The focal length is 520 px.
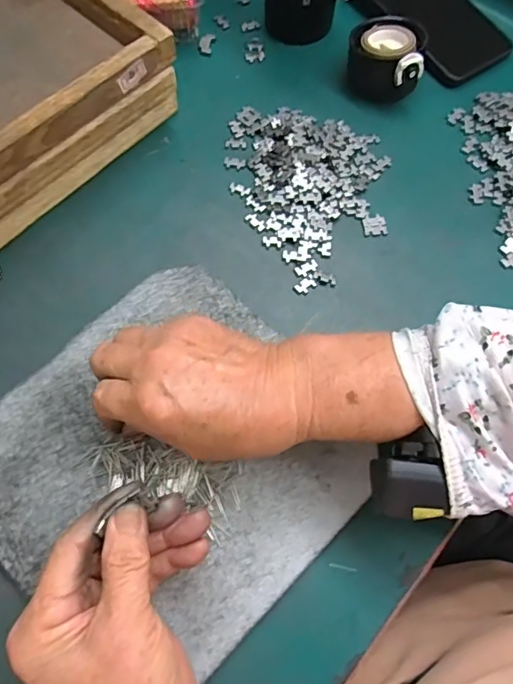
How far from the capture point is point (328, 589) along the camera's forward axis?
1.008 feet

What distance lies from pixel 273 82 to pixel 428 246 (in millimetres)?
208

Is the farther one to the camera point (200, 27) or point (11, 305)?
point (200, 27)

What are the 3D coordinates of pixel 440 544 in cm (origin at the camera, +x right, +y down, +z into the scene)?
(11.0, 12.1, 31.5)

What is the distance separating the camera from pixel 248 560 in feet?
1.01

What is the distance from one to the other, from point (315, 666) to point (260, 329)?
0.20 m

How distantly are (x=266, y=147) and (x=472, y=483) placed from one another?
0.30 m

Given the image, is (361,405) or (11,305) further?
(11,305)

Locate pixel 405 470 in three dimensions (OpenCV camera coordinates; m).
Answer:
(0.074, 0.064, 0.261)

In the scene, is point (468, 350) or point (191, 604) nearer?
point (468, 350)

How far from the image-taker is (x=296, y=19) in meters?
0.46

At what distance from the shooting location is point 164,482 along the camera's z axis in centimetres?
32.3

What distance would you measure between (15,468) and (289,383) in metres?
0.18

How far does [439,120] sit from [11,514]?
1.458 ft

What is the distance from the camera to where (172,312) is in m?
0.37

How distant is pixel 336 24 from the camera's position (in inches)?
19.22

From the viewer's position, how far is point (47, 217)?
0.40 metres

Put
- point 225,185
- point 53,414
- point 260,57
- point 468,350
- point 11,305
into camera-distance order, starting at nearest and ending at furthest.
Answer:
point 468,350
point 53,414
point 11,305
point 225,185
point 260,57

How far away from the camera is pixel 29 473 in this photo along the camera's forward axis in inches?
12.82

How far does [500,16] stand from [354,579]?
1.625 ft

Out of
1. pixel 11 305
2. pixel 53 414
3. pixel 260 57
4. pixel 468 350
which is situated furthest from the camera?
pixel 260 57

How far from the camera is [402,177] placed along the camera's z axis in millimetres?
420

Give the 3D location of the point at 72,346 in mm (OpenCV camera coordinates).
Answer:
(-125, 3, 355)
